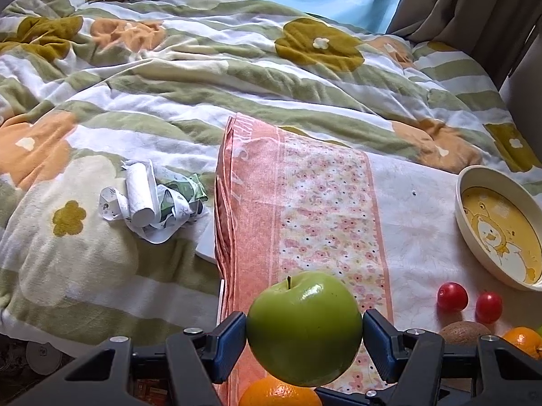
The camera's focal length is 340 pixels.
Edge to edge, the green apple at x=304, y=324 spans 5 cm.
